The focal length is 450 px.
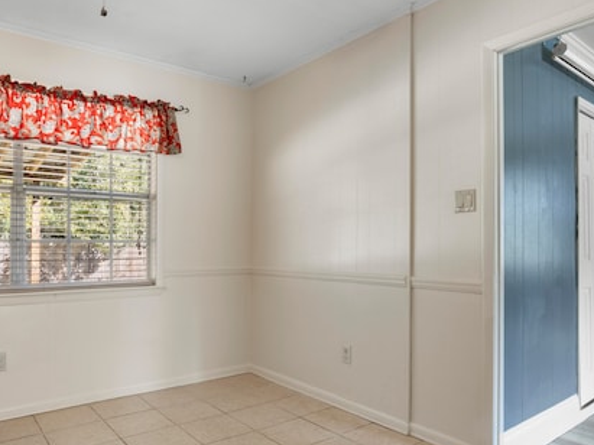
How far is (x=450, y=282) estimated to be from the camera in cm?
253

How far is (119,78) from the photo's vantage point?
342 centimetres

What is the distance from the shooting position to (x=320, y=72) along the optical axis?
11.5 feet

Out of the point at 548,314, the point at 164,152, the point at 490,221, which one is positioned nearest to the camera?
the point at 490,221

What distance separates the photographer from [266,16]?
2.95 meters

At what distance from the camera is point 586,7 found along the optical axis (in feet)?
6.90

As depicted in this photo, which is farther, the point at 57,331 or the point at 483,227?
the point at 57,331

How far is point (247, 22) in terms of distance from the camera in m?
3.01

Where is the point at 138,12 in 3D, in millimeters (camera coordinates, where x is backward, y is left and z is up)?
(-2843, 985, 1288)

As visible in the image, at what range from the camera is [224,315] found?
389 cm

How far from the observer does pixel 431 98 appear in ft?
8.88

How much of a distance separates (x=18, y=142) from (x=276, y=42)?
1904 mm

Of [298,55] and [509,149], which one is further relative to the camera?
[298,55]

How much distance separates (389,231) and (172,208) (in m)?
1.76

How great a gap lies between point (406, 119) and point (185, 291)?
216cm

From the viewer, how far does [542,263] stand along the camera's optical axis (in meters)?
2.75

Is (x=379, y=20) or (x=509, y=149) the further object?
(x=379, y=20)

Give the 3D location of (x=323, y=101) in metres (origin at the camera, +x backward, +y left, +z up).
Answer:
(-3.44, -0.19, 0.89)

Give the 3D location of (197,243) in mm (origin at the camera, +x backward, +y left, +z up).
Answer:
(-3760, 844, -182)

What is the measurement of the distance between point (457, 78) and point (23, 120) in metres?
2.69

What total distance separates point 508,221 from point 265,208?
206 cm

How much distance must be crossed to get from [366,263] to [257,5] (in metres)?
1.74

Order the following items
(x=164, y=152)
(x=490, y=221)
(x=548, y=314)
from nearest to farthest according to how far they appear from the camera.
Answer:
(x=490, y=221) → (x=548, y=314) → (x=164, y=152)
